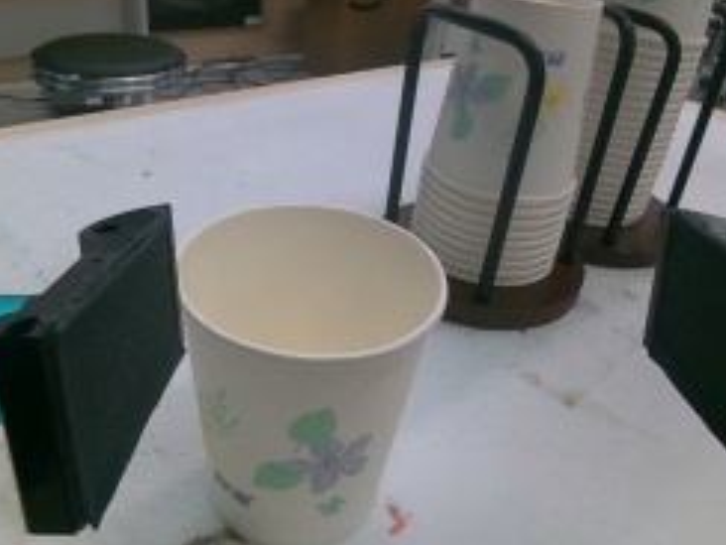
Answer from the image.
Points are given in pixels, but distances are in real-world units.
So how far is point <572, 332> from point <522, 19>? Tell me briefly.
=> As the crow flies, point <572, 332> to point <522, 19> is 13.9 centimeters.
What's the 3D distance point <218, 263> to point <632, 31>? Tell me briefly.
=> The Euclidean distance from point <218, 263> to point <632, 31> measures 20.5 centimeters.
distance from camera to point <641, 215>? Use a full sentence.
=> From the look of it, point <641, 215> is 37.6 centimeters from the camera.
